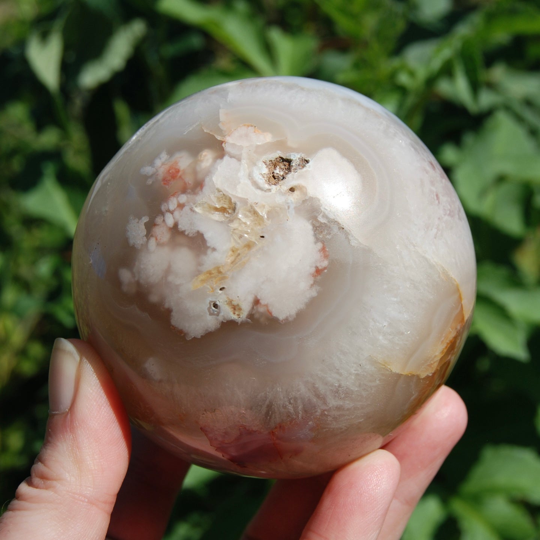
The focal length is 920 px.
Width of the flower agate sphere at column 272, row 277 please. I'd say 7.8 centimetres.
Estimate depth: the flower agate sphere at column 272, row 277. It's roughly 17.2 centimetres from the lens.
